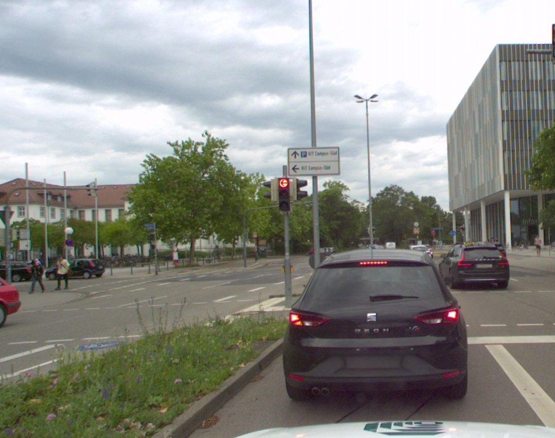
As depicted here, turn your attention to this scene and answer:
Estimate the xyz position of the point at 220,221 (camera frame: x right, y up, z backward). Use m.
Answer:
(-5.35, -0.33, -53.26)

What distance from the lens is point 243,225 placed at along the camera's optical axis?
5251 centimetres

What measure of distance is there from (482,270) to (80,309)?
12497mm

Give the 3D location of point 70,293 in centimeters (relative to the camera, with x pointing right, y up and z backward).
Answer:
(-946, -358, -2627)

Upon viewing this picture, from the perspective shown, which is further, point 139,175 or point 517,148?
point 517,148

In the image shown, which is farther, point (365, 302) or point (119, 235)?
point (119, 235)

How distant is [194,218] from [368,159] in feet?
55.7

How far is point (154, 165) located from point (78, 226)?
70.4ft

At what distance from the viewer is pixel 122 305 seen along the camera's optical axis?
682 inches

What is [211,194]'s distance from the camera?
45.4 m

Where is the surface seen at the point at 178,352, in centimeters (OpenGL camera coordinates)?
(-110, -158, -619)

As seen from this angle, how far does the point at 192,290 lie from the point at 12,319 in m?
8.76

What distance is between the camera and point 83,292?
25906 mm

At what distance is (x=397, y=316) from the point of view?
4.01 meters

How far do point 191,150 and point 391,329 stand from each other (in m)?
48.3

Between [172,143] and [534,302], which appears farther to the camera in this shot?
[172,143]

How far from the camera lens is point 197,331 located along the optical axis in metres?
8.27

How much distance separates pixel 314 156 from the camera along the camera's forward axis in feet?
54.0

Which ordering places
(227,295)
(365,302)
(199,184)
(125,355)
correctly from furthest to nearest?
(199,184) > (227,295) > (125,355) > (365,302)

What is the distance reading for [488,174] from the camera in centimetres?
6766

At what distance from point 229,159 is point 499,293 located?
39.2 m

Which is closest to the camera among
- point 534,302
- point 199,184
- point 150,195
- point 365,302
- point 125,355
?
point 365,302

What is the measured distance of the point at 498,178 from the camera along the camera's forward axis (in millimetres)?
62303
